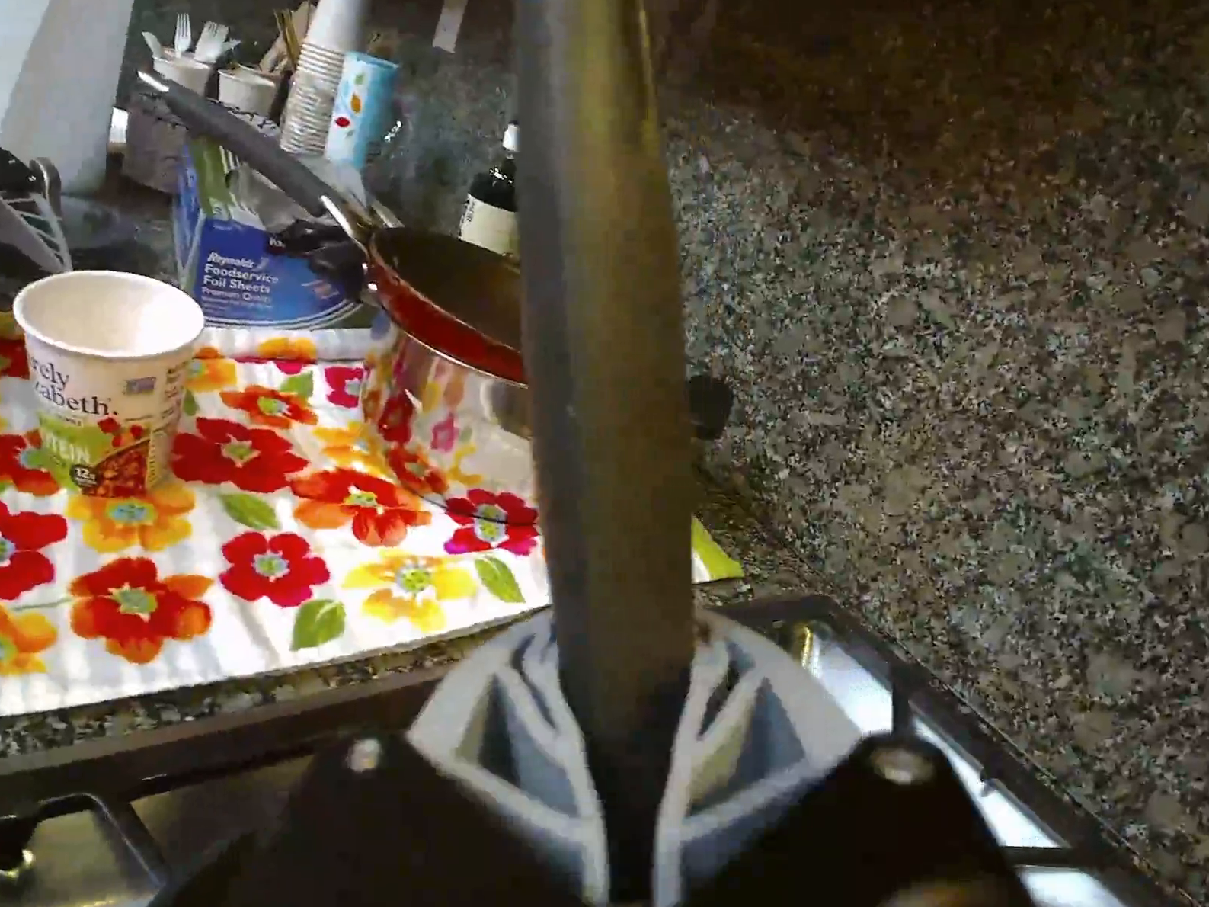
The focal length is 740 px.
If this photo were rotated 90 degrees counterclockwise, would the paper cup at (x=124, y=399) end up nearer the top or bottom?
bottom
Sorting detections by x descending, would the paper cup come after or before an object sitting exactly at the image centre?
after
